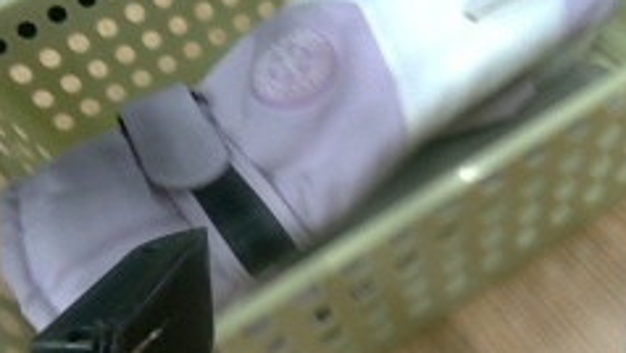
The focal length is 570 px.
**Question:** Can you estimate how wide the round embossed badge actually is? Use millimetres. No need to be exact.
**Answer:** Looks like 30 mm.

**Question:** How far away does the round embossed badge sit from the point where this was shot? Use millimetres. No need to be exact.
**Answer:** Approximately 192 mm.

